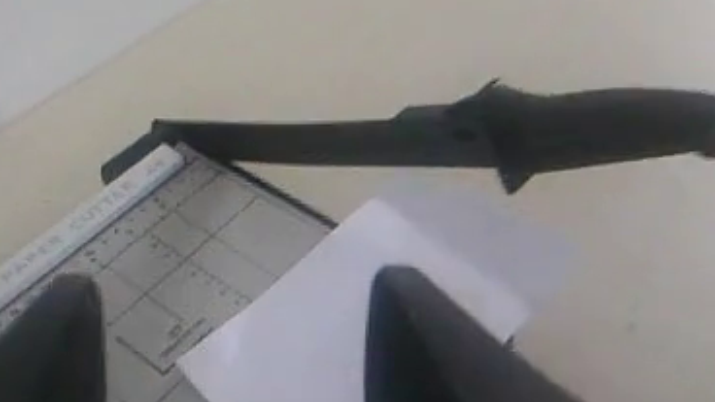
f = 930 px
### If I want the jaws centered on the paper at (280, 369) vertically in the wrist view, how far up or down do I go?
From the hand camera's perspective, the paper is offset from the gripper centerline by 7.7 inches down.

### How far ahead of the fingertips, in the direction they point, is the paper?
The approach depth from the fingertips to the paper is about 10.7 inches.

